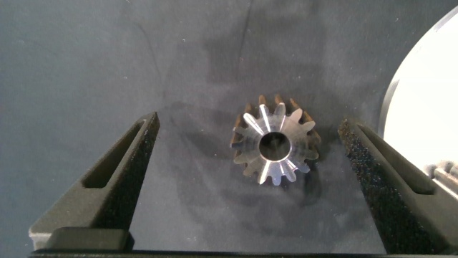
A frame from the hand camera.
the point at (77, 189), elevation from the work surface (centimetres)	6.9
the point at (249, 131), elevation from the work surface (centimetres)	2.1
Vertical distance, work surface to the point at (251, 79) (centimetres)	0.0
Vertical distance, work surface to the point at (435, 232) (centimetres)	7.1
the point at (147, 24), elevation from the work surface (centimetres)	0.0
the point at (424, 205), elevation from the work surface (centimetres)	6.2
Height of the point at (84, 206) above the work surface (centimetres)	7.5
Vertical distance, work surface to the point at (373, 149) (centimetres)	3.6
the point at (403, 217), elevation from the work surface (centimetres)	6.2
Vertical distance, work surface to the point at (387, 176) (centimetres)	5.0
